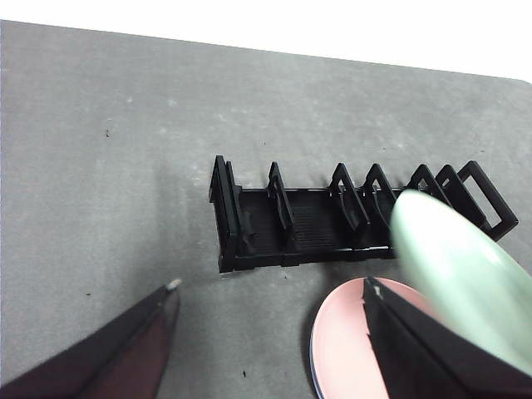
> What is the Euclidean distance from the gripper fingertips to the green plate at [465, 275]?
(A) 17.2 inches
(B) 44.1 inches
(C) 10.7 inches
(D) 27.5 inches
(C)
> Which way is the rack at [332, 216] from the fingertips, left or right, and how far?
(A) left 3.3 inches
(B) right 3.3 inches
(B)
> Give the depth of the rack at [332, 216] relative to the camera.
(A) 77.7 inches
(B) 40.2 inches
(C) 150.3 inches
(D) 20.8 inches
(D)
